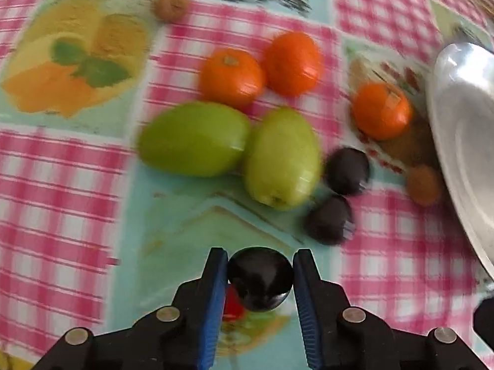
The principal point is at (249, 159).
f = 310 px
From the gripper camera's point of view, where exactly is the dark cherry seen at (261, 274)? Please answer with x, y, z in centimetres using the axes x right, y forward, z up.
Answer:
(0.2, 10.9, -3.6)
